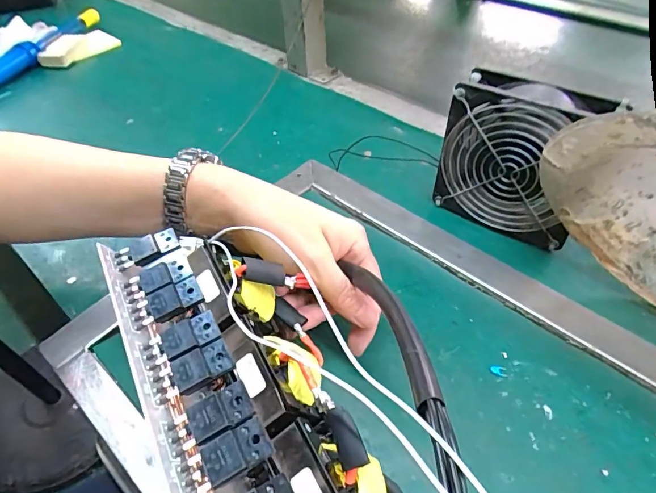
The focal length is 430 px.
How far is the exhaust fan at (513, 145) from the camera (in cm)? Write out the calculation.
Edges: (472, 70), (631, 107)
Physical span ≈ 13.5 cm
Span in the image = √((631 − 472)² + (107 − 70)²) = 163 px
Distance = focal length × physical span ÷ span in the image = 430 × 13.5 ÷ 163 = 35.6 cm
